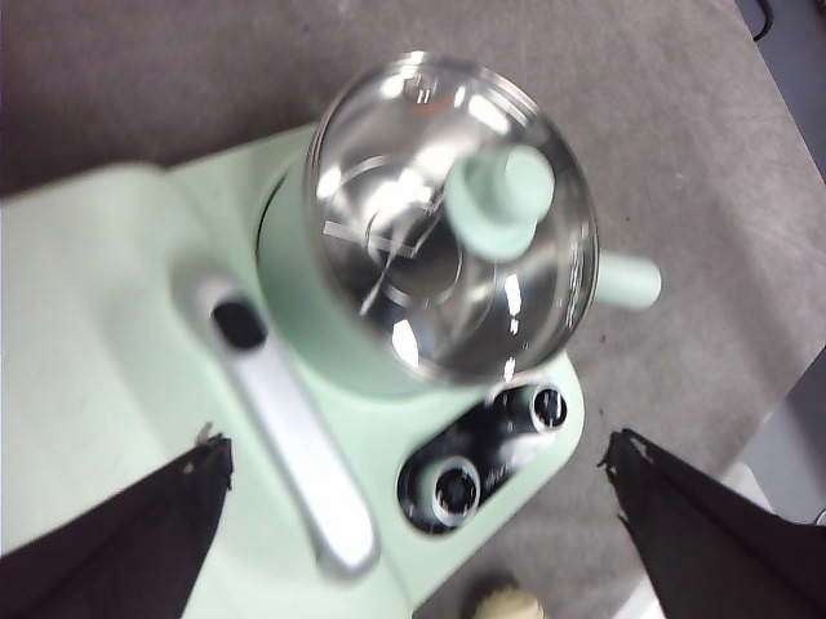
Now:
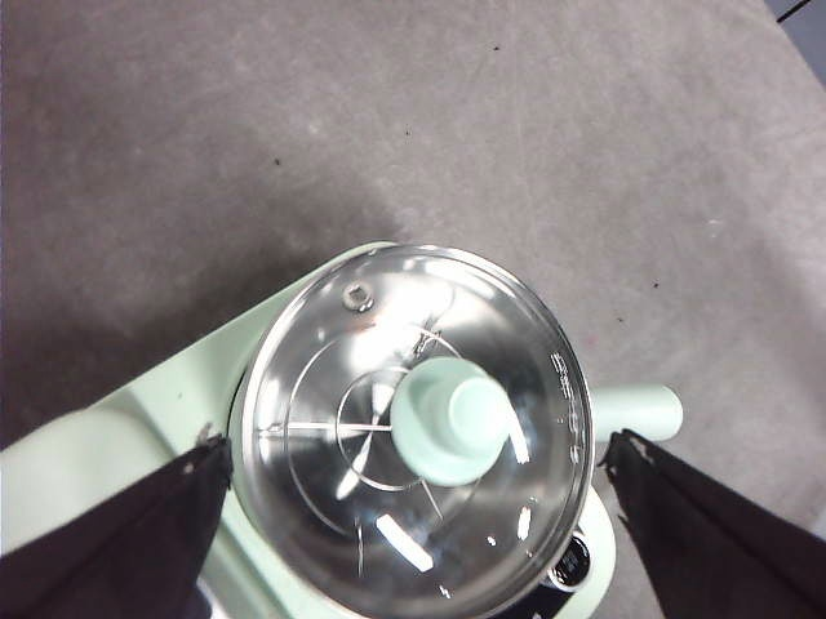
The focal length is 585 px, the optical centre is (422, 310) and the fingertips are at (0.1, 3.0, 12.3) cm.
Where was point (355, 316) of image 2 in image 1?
[411, 108]
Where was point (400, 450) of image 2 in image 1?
[454, 225]
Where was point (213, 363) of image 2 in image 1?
[249, 173]
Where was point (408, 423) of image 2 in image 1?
[462, 197]
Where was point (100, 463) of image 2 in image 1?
[156, 220]
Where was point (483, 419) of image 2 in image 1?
[537, 179]
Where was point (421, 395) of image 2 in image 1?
[475, 172]
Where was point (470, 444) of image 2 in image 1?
[525, 204]
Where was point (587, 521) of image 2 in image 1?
[564, 379]
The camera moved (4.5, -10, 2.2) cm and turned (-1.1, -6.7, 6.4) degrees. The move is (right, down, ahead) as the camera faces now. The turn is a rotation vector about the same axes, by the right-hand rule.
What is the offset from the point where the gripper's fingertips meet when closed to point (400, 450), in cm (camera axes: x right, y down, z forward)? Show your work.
In image 1: (454, 225)
Lens distortion: small
Without the rotation = (454, 225) rotated by (1.1, 6.7, -6.4) degrees = (513, 205)
Disparity in y = 205 − 450 = -245 px
Pixels from centre = 205 − 310 = -105 px
Depth = (focal length × move down − pixels from centre × move ahead) ÷ disparity = (585 × (-10) − (-105) × 2.2) ÷ (-245) = (-5850 − (-231)) ÷ (-245) = -5619 ÷ (-245) = 22.9 cm
Right of the camera = (x − centre x) × depth ÷ focal length = (400 − 422) × 22.9 ÷ 585 = -0.9 cm
Down from the camera = (y − centre y) × depth ÷ focal length = (450 − 310) × 22.9 ÷ 585 = 5.5 cm
From the fingertips = (right, down, depth) − fingertips = (-0.9, 5.5, 22.9) − (0.1, 3.0, 12.3) = (-1.0, 2.5, 10.6) cm
Between the fingers? no
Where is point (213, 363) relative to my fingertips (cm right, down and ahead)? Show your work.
In image 1: (249, 173)
Lens distortion: small
Without the rotation = (249, 173) rotated by (1.1, 6.7, -6.4) degrees = (306, 181)
Disparity in y = 181 − 363 = -182 px
Pixels from centre = 181 − 310 = -129 px
Depth = (focal length × move down − pixels from centre × move ahead) ÷ disparity = (585 × (-10) − (-129) × 2.2) ÷ (-182) = (-5850 − (-283.8)) ÷ (-182) = -5566.2 ÷ (-182) = 30.6 cm
Right of the camera = (x − centre x) × depth ÷ focal length = (213 − 422) × 30.6 ÷ 585 = -10.9 cm
Down from the camera = (y − centre y) × depth ÷ focal length = (363 − 310) × 30.6 ÷ 585 = 2.8 cm
From the fingertips = (right, down, depth) − fingertips = (-10.9, 2.8, 30.6) − (0.1, 3.0, 12.3) = (-11.0, -0.2, 18.3) cm
Between the fingers? no
